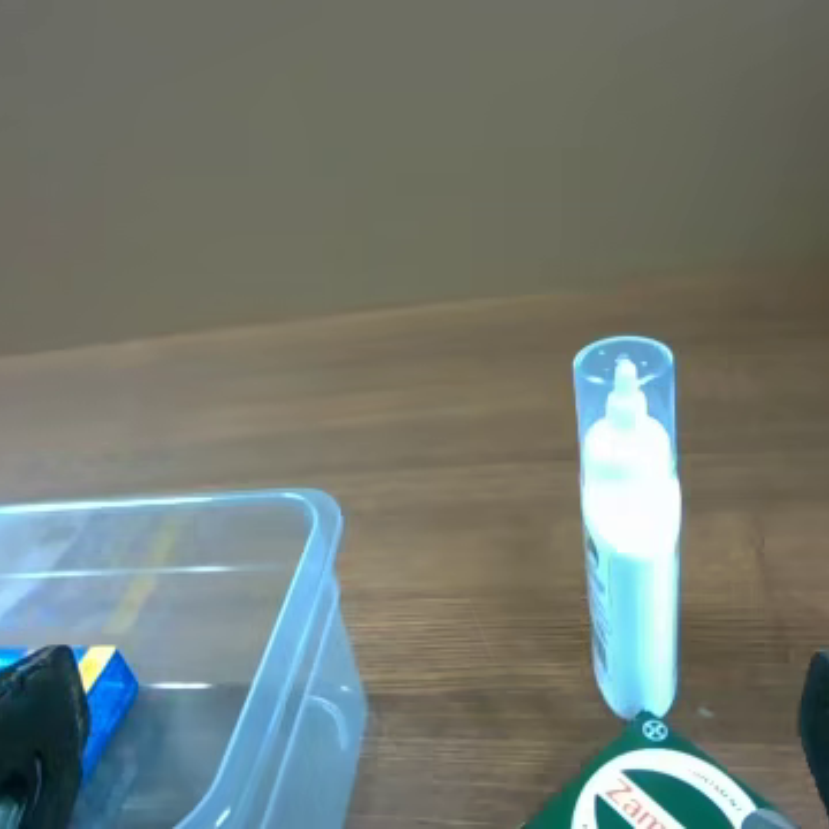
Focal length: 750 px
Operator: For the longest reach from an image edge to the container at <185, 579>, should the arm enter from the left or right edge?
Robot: Right.
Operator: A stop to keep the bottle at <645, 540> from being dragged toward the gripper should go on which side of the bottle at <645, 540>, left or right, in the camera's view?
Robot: Left.
